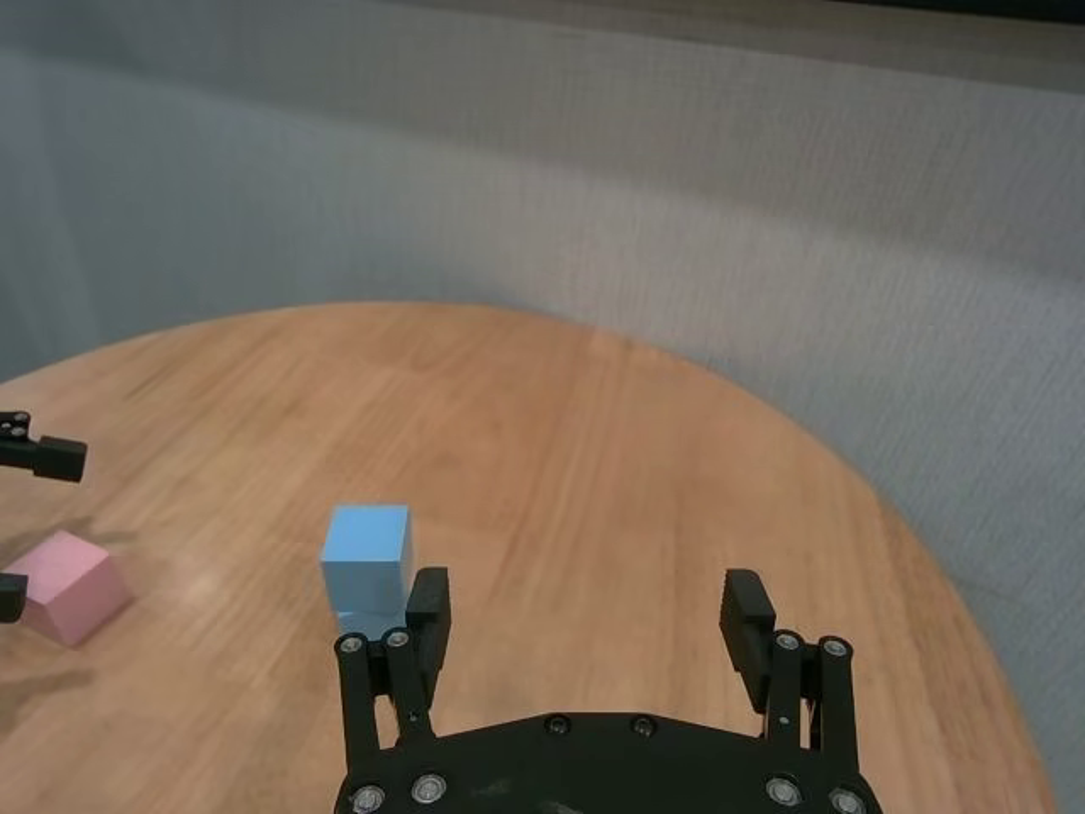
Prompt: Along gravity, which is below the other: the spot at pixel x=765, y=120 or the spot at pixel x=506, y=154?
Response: The spot at pixel x=506, y=154.

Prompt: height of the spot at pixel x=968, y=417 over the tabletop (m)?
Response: About 0.015 meters.

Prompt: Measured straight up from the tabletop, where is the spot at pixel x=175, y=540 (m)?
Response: About 0.000 meters.

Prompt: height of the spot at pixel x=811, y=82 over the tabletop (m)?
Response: About 0.196 meters.

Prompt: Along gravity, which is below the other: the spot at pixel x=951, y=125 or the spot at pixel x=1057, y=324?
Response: The spot at pixel x=1057, y=324.

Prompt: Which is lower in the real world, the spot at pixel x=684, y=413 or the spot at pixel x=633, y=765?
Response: The spot at pixel x=684, y=413.

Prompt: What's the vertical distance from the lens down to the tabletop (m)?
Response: About 0.255 meters.

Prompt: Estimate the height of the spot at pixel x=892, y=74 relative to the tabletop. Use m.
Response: About 0.206 meters.

